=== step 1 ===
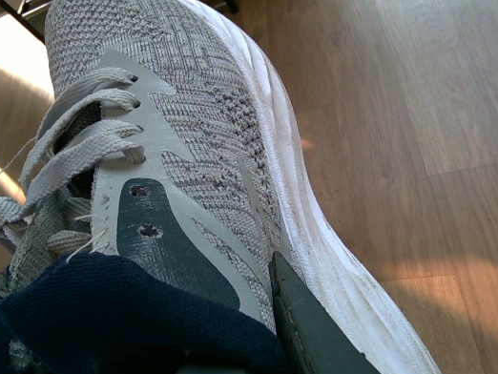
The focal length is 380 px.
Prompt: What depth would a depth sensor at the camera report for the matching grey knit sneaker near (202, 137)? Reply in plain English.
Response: The camera is 10.9 cm from the matching grey knit sneaker near (202, 137).

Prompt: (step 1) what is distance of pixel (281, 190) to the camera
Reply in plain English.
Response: That's 12.9 cm.

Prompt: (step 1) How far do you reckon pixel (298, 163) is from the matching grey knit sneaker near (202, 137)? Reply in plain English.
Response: roughly 5.5 cm

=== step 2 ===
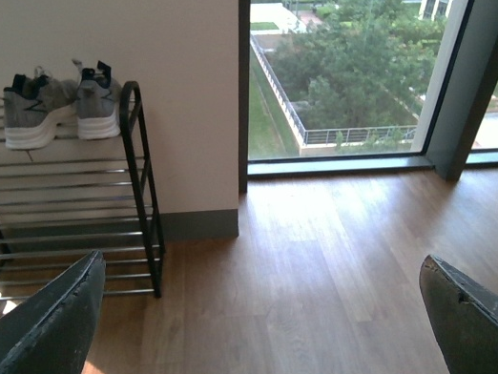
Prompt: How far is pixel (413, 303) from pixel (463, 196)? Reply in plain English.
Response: Roughly 61.9 cm.

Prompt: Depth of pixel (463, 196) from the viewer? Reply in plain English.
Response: Roughly 148.3 cm.

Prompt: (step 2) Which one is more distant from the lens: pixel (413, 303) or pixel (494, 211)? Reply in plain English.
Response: Pixel (494, 211) sits farther back.

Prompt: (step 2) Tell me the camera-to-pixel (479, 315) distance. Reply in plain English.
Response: The camera is 8.1 cm from pixel (479, 315).

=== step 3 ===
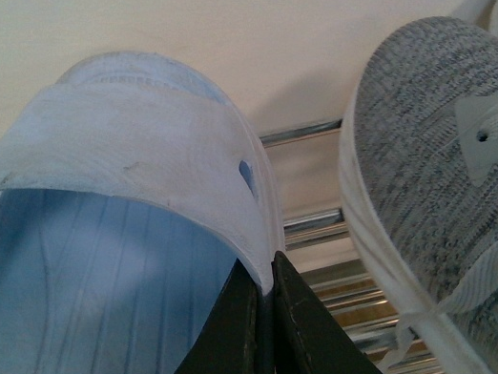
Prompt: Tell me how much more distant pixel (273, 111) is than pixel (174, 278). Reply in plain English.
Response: Approximately 11.4 cm.

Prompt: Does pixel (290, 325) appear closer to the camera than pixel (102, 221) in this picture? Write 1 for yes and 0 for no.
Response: 1

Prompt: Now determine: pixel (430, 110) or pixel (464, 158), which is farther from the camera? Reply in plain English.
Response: I think pixel (430, 110).

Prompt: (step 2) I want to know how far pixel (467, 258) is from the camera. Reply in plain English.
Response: Approximately 123.0 cm.

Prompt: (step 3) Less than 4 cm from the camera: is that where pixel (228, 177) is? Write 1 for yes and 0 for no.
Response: 0

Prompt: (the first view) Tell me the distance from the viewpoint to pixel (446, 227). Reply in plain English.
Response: Roughly 53.0 cm.

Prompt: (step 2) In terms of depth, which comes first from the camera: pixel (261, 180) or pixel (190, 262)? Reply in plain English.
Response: Pixel (190, 262), I think.

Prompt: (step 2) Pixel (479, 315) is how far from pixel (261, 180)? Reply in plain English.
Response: approx 141.4 cm

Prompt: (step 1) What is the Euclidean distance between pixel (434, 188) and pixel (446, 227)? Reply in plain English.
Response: Estimated: 5.9 cm.

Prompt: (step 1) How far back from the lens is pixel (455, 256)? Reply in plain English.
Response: 51.2 cm.

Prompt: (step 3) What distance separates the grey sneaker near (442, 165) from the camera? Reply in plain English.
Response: The grey sneaker near (442, 165) sits about 13.9 cm away.

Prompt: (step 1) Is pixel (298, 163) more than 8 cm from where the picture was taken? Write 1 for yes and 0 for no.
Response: 1

